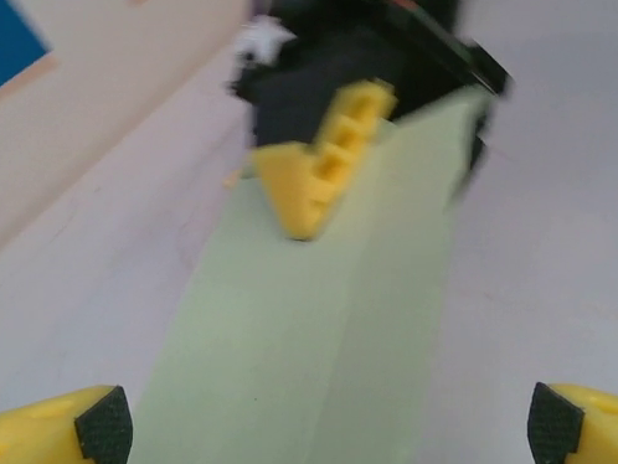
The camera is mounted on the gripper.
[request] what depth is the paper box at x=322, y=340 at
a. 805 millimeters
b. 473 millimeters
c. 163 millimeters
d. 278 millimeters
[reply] c
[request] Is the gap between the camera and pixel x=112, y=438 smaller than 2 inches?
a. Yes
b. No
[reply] b
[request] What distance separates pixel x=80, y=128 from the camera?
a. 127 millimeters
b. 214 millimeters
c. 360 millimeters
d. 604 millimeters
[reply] d
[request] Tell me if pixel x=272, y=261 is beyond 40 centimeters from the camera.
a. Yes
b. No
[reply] b
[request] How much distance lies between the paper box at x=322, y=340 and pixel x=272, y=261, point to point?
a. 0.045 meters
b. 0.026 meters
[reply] a
